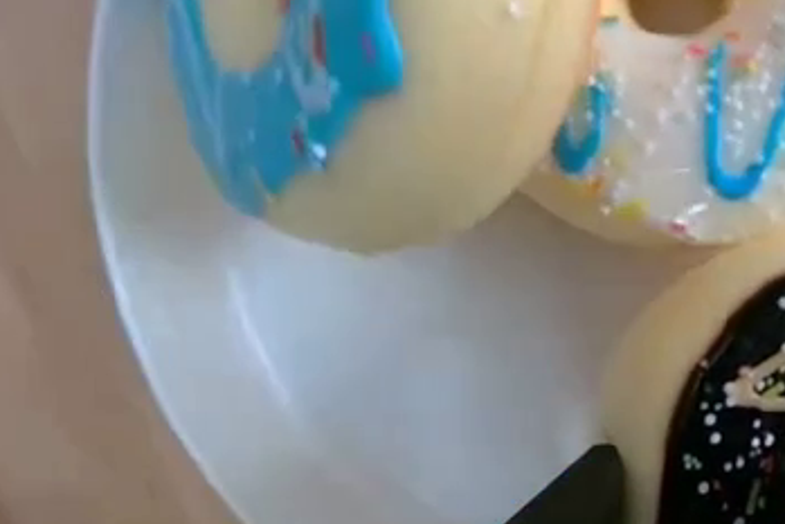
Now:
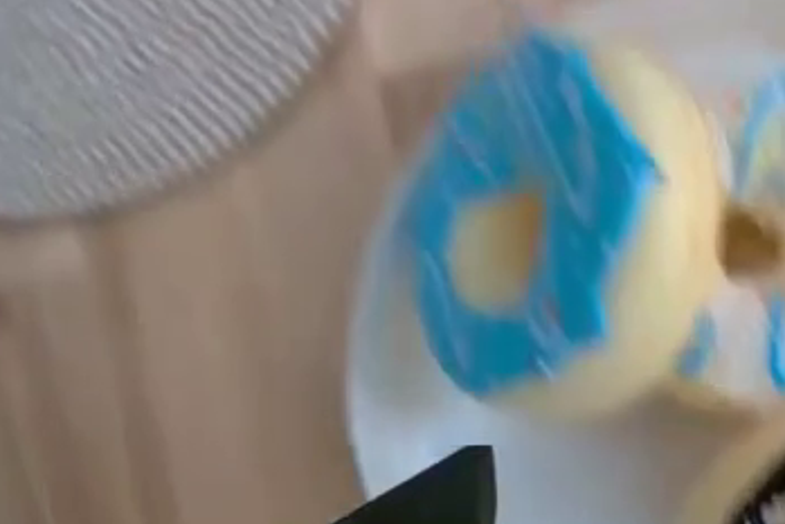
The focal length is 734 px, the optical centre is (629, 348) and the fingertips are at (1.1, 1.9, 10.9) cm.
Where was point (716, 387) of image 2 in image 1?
[618, 191]
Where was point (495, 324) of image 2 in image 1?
[254, 87]
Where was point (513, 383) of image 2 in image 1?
[291, 184]
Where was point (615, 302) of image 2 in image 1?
[405, 1]
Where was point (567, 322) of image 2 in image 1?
[337, 57]
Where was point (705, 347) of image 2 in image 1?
[598, 125]
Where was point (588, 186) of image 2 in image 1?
out of view
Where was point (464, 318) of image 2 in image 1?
[215, 82]
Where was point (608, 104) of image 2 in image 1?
out of view
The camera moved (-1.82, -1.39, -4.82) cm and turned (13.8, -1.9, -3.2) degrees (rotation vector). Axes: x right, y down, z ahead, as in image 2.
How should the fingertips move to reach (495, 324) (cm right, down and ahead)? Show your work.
In image 1: (254, 87)
Lens distortion: small
Corrected for the turn = (254, 87) rotated by (-13.8, 1.9, 3.2) degrees = (313, 258)
Disparity in x = 313 - 495 = -182 px
Pixels from centre = 313 - 629 = -316 px
Depth = (focal length * move right - pixels from centre * move ahead) / disparity = (734 * (-1.82) - (-316) * (-4.82)) / (-182) = (-1335.88 - 1523.12) / (-182) = -2859 / (-182) = 15.7 cm
Right of the camera = (x - centre x) * depth / focal length = (495 - 629) * 15.7 / 734 = -2.9 cm
Down from the camera = (y - centre y) * depth / focal length = (324 - 348) * 15.7 / 734 = -0.5 cm
From the fingertips = (right, down, depth) - fingertips = (-2.9, -0.5, 15.7) - (1.1, 1.9, 10.9) = (-4.0, -2.4, 4.8) cm
Would the fingertips close on that exact spot? no
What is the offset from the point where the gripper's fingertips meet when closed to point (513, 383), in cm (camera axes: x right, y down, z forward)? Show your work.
In image 1: (291, 184)
Lens distortion: small
Corrected for the turn = (291, 184) rotated by (-13.8, 1.9, 3.2) degrees = (333, 347)
Disparity in x = 333 - 513 = -180 px
Pixels from centre = 333 - 629 = -296 px
Depth = (focal length * move right - pixels from centre * move ahead) / disparity = (734 * (-1.82) - (-296) * (-4.82)) / (-180) = (-1335.88 - 1426.72) / (-180) = -2762.6 / (-180) = 15.3 cm
Right of the camera = (x - centre x) * depth / focal length = (513 - 629) * 15.3 / 734 = -2.4 cm
Down from the camera = (y - centre y) * depth / focal length = (383 - 348) * 15.3 / 734 = 0.7 cm
From the fingertips = (right, down, depth) - fingertips = (-2.4, 0.7, 15.3) - (1.1, 1.9, 10.9) = (-3.5, -1.2, 4.4) cm
Would the fingertips close on that exact spot? no
